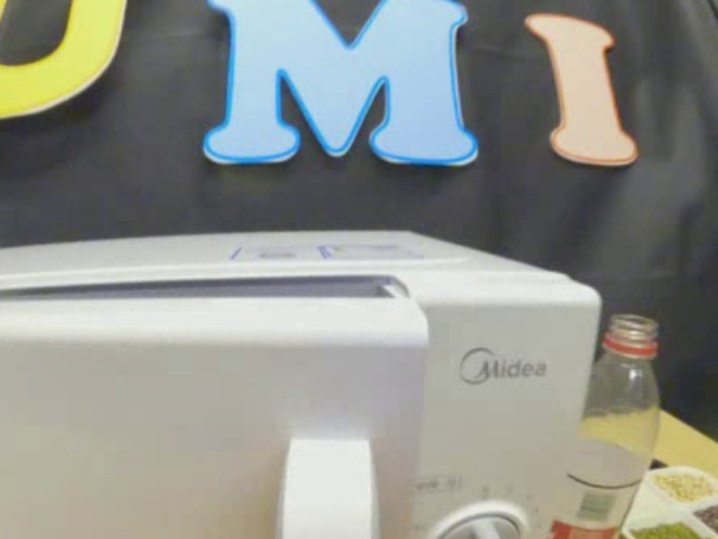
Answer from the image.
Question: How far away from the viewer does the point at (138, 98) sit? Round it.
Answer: 60 centimeters

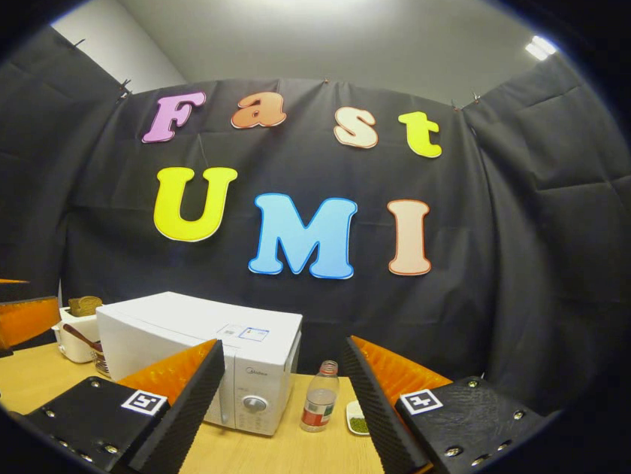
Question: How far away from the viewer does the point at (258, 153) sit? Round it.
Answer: 85 centimeters

